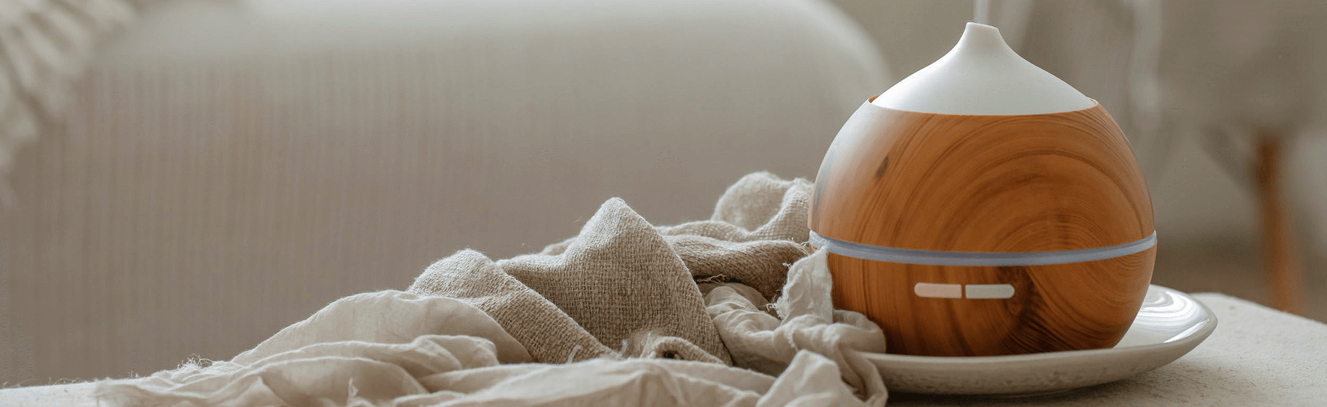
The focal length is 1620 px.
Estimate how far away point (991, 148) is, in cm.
73.0
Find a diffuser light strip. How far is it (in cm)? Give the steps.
Location: (975, 256)
Edges: (811, 243), (1156, 243)
Apparent size = 1156 - 811 = 345 px
Real size ≈ 15.7 cm
Depth = focal length × real size / apparent size = 1620 × 15.7 / 345 = 73.7 cm
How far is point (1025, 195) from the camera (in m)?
0.725
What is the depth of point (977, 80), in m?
0.763
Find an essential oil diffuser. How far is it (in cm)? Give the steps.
Location: (986, 211)
Edges: (827, 155), (1151, 269)
Apparent size = √((1151 - 827)² + (269 - 155)²) = 343 px
Real size ≈ 15.7 cm
Depth = focal length × real size / apparent size = 1620 × 15.7 / 343 = 74.2 cm
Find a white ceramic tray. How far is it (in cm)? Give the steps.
Location: (1060, 367)
Edges: (890, 389), (1214, 328)
Apparent size = √((1214 - 890)² + (389 - 328)²) = 330 px
Real size ≈ 15.1 cm
Depth = focal length × real size / apparent size = 1620 × 15.1 / 330 = 74.1 cm
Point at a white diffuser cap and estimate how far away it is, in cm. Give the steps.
Location: (983, 81)
Edges: (877, 97), (1095, 102)
Apparent size = √((1095 - 877)² + (102 - 97)²) = 218 px
Real size ≈ 10.3 cm
Depth = focal length × real size / apparent size = 1620 × 10.3 / 218 = 76.5 cm
